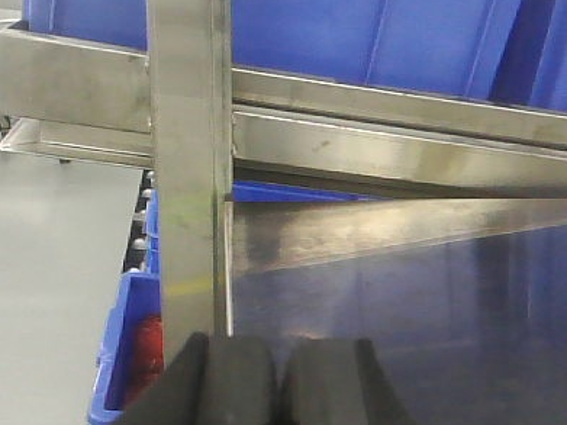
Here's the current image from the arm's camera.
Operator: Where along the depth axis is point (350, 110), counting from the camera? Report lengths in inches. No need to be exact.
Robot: 25
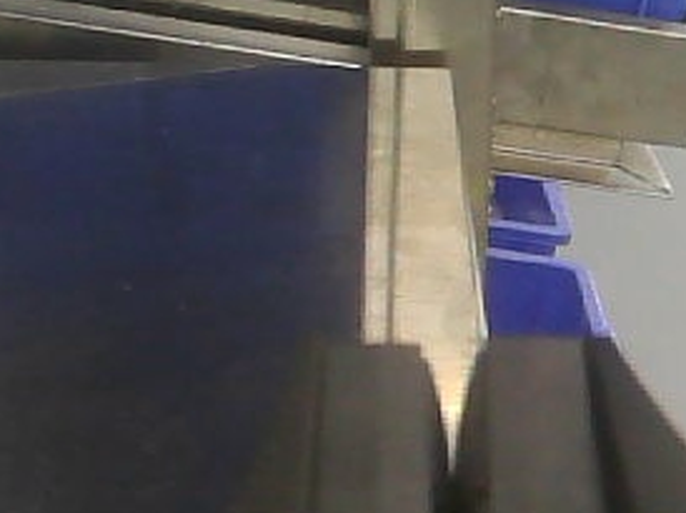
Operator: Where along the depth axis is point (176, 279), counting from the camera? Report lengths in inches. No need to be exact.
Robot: 17
